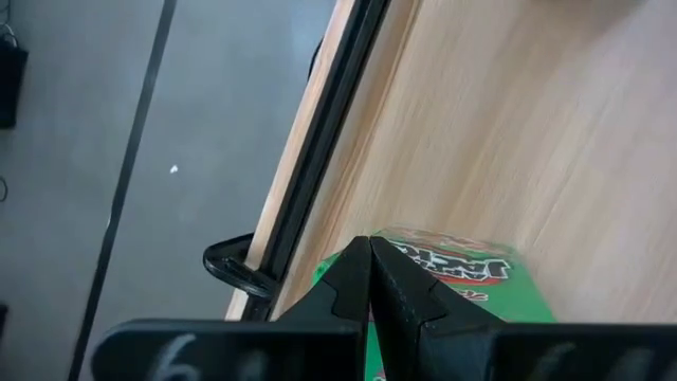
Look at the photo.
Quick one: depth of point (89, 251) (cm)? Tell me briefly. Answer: Around 176.3 centimetres.
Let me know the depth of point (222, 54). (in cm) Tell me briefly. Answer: Roughly 139.1 centimetres.
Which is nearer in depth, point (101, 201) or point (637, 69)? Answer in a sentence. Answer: The nearer one is point (637, 69).
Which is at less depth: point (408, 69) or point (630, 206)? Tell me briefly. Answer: Point (630, 206), it seems.
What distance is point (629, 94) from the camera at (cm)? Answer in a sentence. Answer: It's 17.2 centimetres away.
